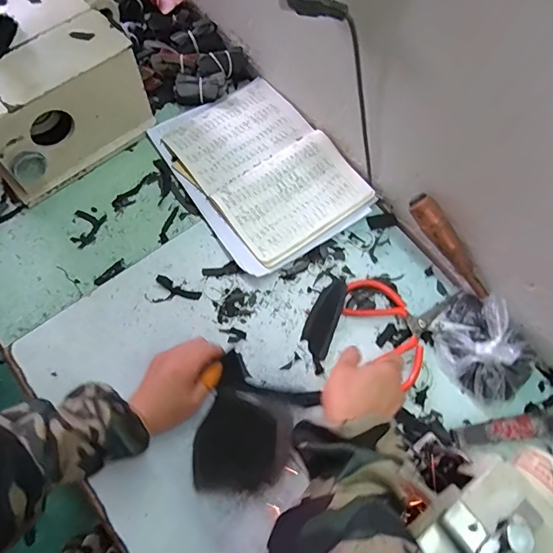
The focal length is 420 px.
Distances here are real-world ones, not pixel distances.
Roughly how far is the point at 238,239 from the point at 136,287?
0.15 metres

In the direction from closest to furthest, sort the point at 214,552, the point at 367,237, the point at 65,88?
the point at 214,552, the point at 65,88, the point at 367,237

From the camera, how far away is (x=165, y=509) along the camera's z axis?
0.48 metres

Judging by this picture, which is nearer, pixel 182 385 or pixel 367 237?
pixel 182 385

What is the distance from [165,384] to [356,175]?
401 mm

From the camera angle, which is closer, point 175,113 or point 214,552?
point 214,552

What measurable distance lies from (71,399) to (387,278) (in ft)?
1.41

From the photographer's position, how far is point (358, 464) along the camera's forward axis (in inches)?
12.05

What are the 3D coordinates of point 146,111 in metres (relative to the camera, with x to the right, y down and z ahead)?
(-0.201, -0.256, 0.650)

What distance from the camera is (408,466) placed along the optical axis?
18.56 inches

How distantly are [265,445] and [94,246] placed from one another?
0.36 m

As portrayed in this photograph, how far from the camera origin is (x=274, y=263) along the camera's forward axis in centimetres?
58.1

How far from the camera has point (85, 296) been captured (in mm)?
569

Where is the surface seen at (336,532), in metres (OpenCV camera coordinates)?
(0.042, 0.176, 0.288)

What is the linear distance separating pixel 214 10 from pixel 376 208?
1.467 feet

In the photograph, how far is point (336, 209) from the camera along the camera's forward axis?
24.23 inches

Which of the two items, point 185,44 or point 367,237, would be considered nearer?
point 367,237

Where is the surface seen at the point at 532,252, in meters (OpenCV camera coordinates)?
(0.307, -0.029, 0.501)

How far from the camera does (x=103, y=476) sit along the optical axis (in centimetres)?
47.9

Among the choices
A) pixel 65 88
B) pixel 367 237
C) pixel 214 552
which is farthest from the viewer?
pixel 367 237

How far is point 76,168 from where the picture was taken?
2.052 feet

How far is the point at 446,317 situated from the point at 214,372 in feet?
1.05

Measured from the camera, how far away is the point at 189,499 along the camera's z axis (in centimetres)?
48.9
